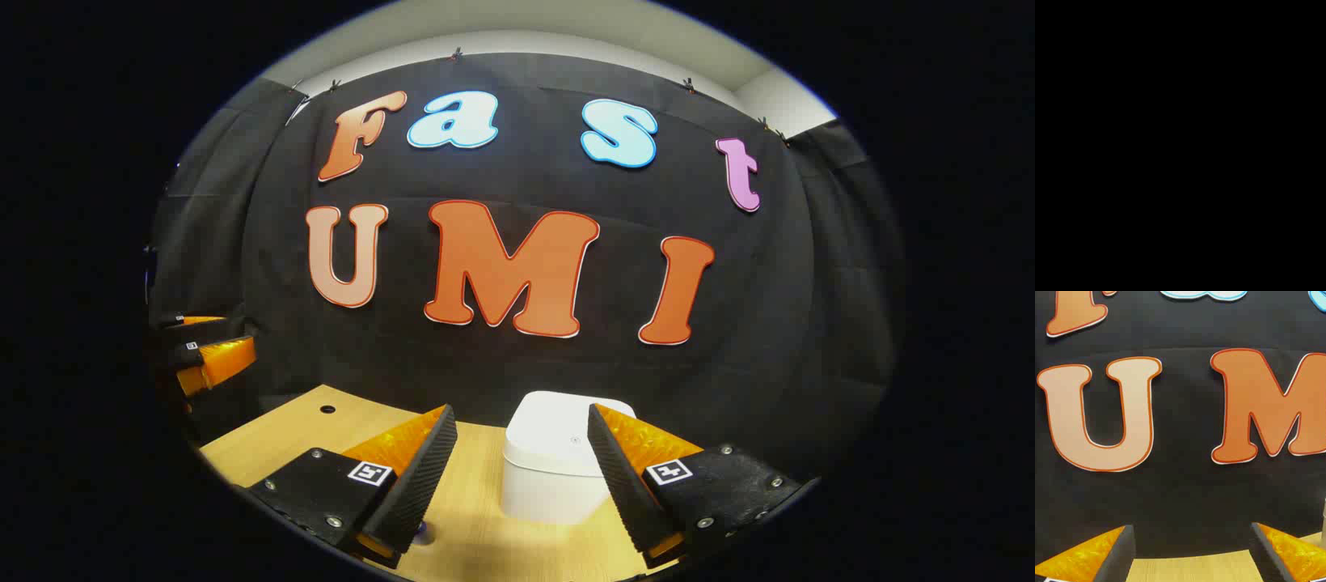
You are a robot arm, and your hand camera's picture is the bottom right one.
<question>I'd like the distance from the camera to the spot at pixel (1282,329). Report lengths in inches.</question>
<answer>~18.8 inches</answer>
<question>For this image, is the spot at pixel (1110,354) less than 10 inches away from the camera? (yes/no)</question>
<answer>no</answer>
<question>What distance is the spot at pixel (1151,488) from the camera at (inches)?</question>
<answer>~20.5 inches</answer>
<question>I want to know how far the spot at pixel (1143,361) is from the camera. Report lengths in inches.</question>
<answer>~19.0 inches</answer>
<question>the depth at the spot at pixel (1124,322) (inches)?</question>
<answer>~18.7 inches</answer>
